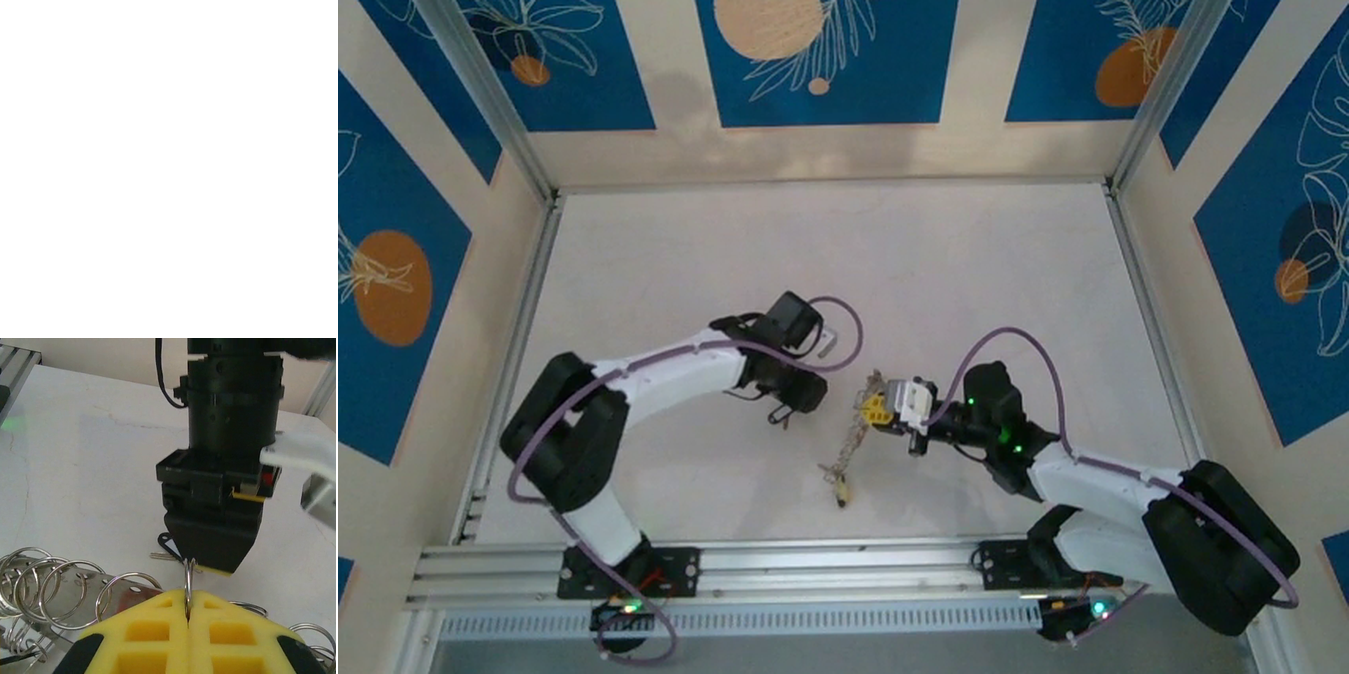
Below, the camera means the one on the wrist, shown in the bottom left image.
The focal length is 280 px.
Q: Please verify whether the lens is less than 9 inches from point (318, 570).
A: No
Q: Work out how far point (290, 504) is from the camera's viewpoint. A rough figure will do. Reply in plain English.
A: Point (290, 504) is at a depth of 15 inches.
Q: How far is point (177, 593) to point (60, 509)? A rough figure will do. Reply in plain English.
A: Measured in 3D, the distance from point (177, 593) to point (60, 509) is 9 inches.
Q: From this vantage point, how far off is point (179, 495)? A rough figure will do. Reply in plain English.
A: Point (179, 495) appears at a camera distance of 7 inches.
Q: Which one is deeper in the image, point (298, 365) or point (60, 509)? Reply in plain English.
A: Of point (60, 509) and point (298, 365), the camera is farther from point (298, 365).
